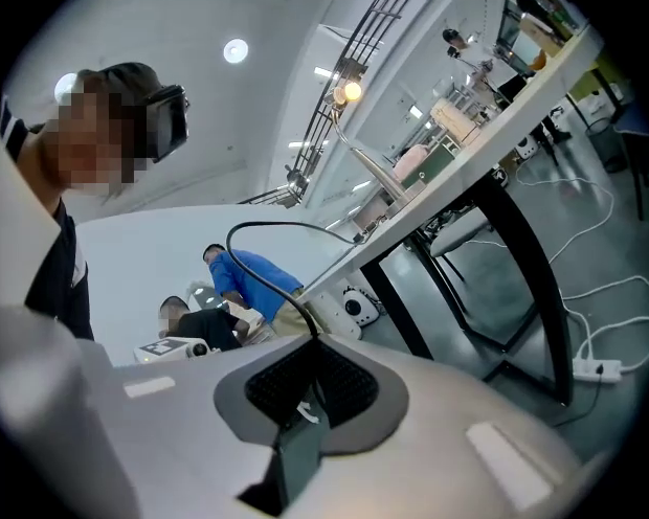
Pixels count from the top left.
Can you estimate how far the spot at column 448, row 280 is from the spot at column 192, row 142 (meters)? about 6.18 metres
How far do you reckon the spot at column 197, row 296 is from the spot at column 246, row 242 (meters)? about 0.93 metres
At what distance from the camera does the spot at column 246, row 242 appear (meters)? about 1.98 metres
